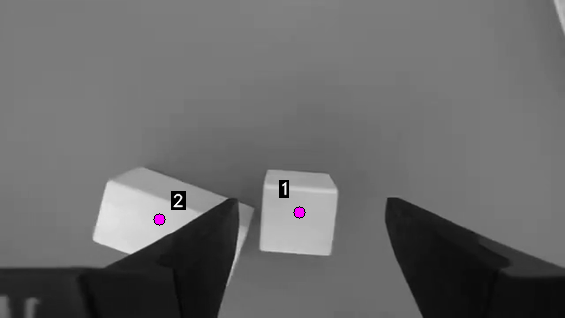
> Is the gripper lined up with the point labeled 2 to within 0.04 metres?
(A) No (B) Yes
A
